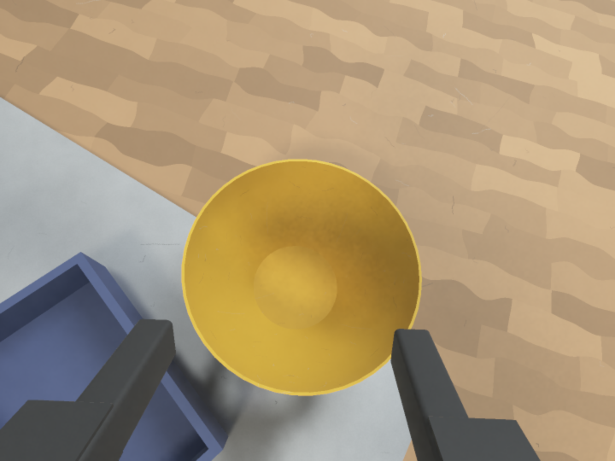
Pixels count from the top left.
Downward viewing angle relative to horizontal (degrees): 69
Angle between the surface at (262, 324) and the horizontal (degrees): 49
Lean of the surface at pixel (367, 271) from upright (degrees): 35
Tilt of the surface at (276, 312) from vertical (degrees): 90
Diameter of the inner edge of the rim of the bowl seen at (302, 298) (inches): 5.2
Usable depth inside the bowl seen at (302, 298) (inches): 2.5
